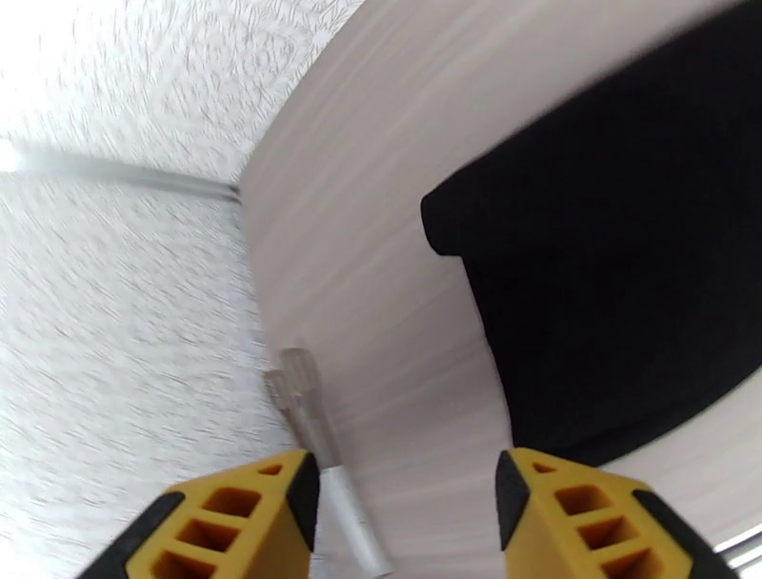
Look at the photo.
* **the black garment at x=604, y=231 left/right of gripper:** Right.
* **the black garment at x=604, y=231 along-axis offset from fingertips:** 16.7 cm.
